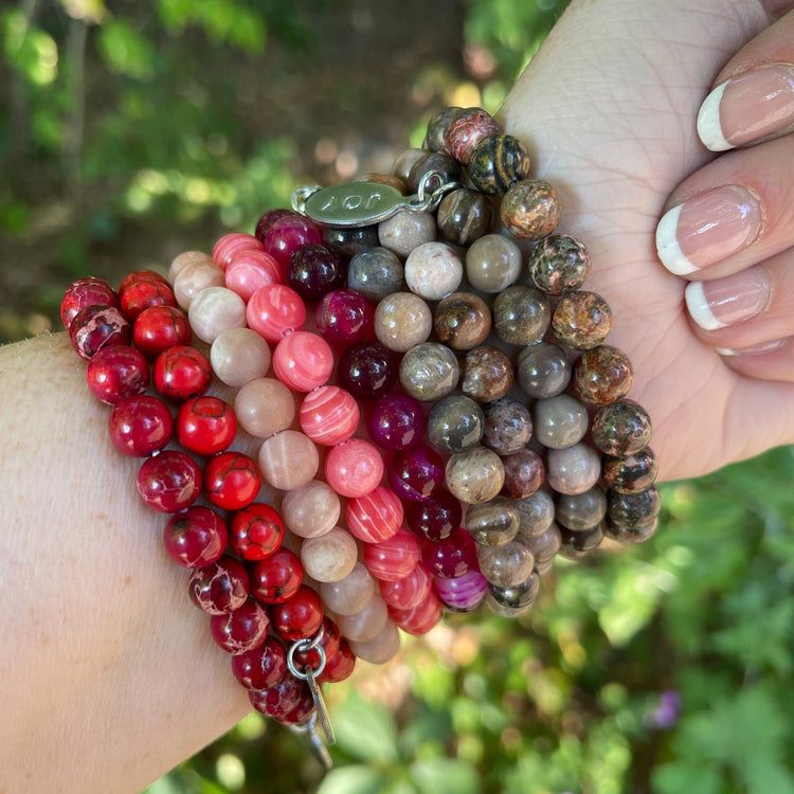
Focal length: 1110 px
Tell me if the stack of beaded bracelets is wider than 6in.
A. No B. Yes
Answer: A
